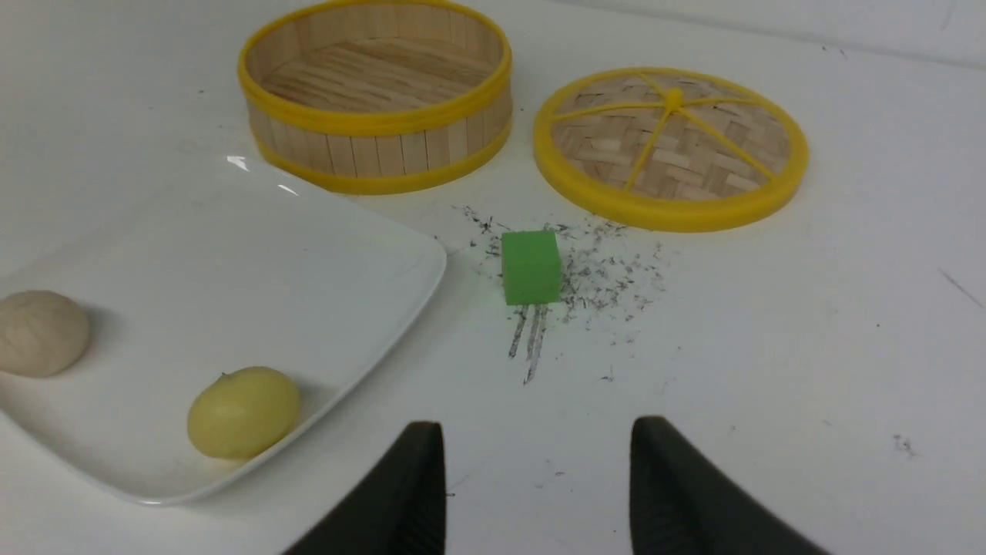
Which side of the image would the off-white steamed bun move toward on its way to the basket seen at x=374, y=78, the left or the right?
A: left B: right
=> B
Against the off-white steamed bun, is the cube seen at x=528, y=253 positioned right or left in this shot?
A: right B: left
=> A
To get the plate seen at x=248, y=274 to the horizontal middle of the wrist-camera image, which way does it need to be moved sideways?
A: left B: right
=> B
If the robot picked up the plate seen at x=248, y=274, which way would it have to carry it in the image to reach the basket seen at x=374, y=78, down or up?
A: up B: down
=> A
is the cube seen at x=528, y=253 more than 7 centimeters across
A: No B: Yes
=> A
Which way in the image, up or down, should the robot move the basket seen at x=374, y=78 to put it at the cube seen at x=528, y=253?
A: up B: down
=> B
